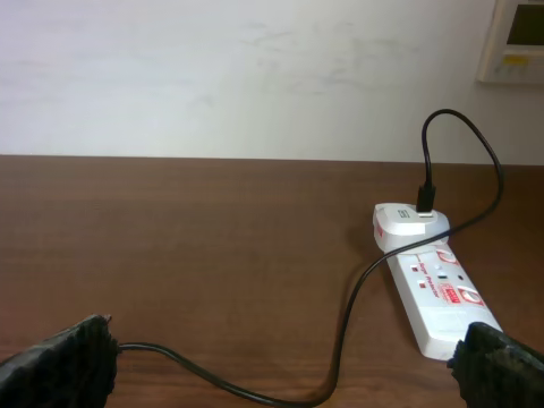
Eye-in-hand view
Q: Which direction, left or right, aligns the end effector with the white adapter?
A: right
Q: Measured only along the gripper's pointing direction, how far away from the fingertips is the white adapter? In m, please. Digits only.
A: 0.171
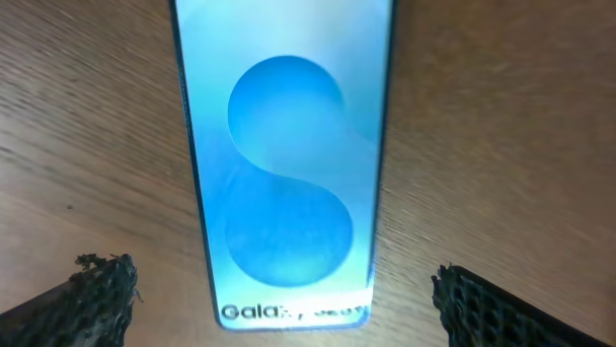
Q: Measured only along the gripper's pointing direction, how far away from the fingertips is the phone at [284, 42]? In m, please. Digits only.
A: 0.051
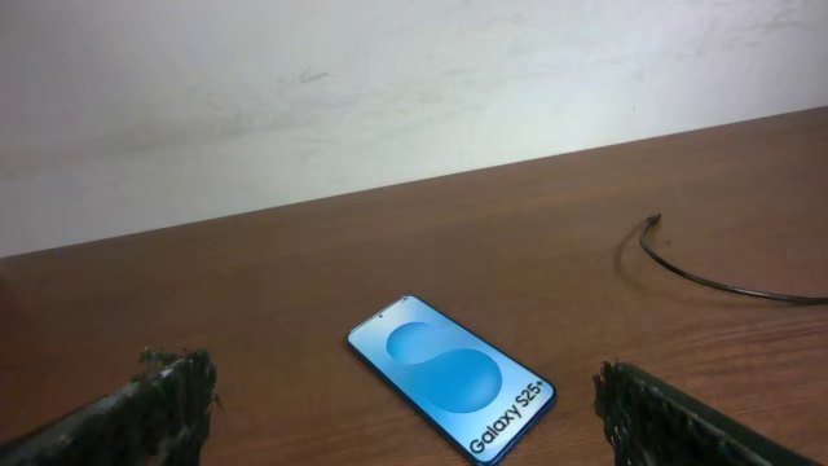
Q: Measured only along the gripper's pointing direction, how far away from the fingertips is the phone? In m, please. Digits only.
A: 0.140
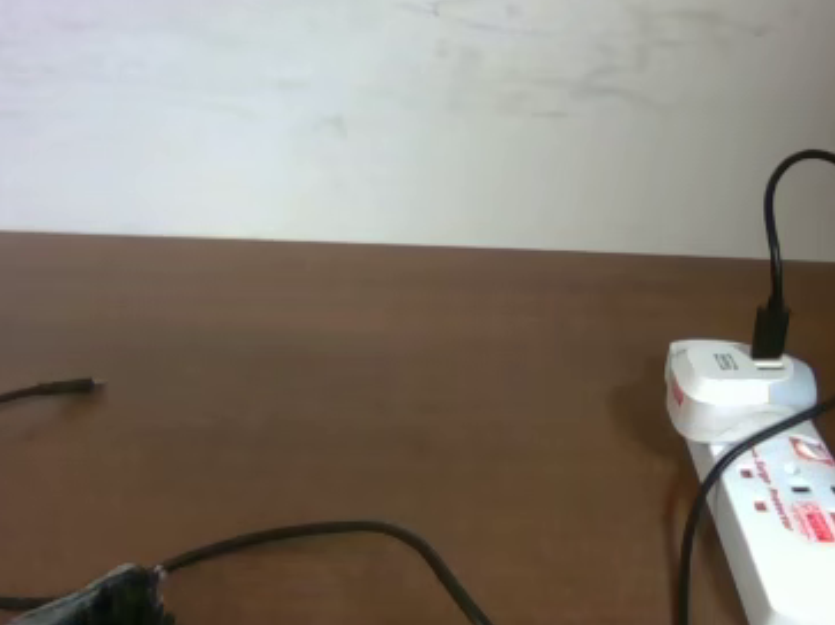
Q: Measured only along the gripper's pointing direction, how far away from the fingertips is the white adapter? In m, please. Digits only.
A: 0.163
